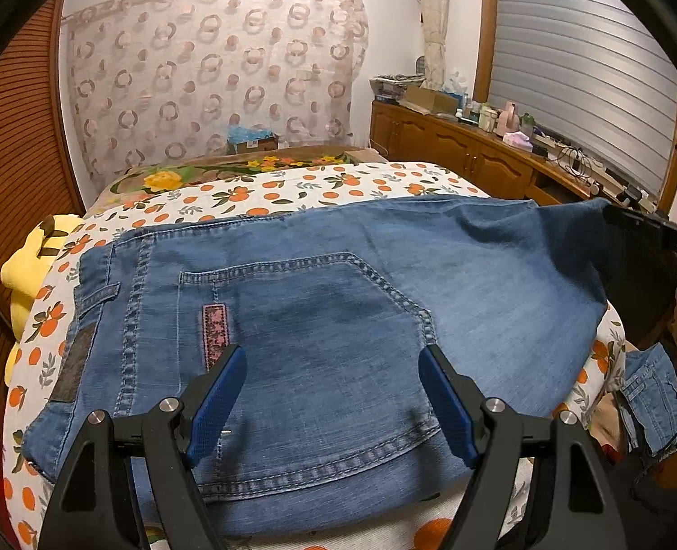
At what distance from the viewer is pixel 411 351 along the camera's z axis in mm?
158

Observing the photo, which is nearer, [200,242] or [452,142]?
[200,242]

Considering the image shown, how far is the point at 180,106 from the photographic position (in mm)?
1404

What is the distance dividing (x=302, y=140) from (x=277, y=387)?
6.958 feet

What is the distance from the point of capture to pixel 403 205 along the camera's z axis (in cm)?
27.6

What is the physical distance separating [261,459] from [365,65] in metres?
2.386

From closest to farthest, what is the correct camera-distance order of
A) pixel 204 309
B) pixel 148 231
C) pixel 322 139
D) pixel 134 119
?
pixel 204 309
pixel 148 231
pixel 134 119
pixel 322 139

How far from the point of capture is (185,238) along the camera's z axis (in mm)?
198

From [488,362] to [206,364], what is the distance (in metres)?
0.170

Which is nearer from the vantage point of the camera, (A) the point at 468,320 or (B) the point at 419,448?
(B) the point at 419,448

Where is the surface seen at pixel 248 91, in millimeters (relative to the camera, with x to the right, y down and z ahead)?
(-613, -1285, 1557)

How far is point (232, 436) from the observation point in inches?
4.40

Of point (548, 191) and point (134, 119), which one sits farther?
point (134, 119)

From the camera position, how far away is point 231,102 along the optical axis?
5.107ft

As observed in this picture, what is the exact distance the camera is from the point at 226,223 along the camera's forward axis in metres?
0.217

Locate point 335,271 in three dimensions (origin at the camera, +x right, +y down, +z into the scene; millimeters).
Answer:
(-2, -2, 198)

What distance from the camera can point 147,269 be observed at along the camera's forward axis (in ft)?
0.564

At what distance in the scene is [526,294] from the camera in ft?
0.657

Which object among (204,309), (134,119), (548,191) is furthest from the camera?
(134,119)

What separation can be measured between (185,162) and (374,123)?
1541 millimetres

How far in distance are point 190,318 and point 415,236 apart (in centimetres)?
19.2

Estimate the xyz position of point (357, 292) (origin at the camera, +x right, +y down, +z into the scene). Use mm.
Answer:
(13, 12, 188)

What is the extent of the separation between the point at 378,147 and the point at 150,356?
2.274 m
